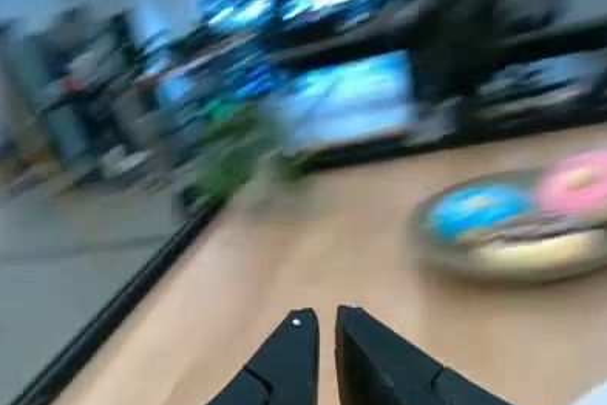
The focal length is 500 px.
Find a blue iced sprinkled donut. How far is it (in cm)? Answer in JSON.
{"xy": [474, 209], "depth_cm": 44.9}
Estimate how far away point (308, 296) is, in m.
0.466
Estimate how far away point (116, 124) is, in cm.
445.9
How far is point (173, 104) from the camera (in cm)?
413.0
